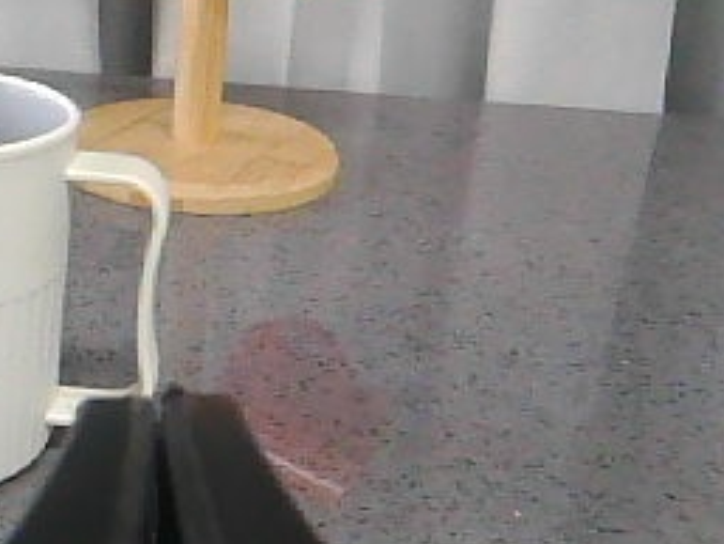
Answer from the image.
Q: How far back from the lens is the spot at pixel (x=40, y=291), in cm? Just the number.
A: 35.0
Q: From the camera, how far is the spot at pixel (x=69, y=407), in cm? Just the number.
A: 38.0
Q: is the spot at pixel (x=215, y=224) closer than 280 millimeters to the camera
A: no
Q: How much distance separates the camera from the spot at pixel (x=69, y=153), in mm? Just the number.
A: 346
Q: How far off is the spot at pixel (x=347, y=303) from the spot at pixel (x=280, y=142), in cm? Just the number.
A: 14.6
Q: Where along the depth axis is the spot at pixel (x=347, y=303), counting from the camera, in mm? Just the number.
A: 503
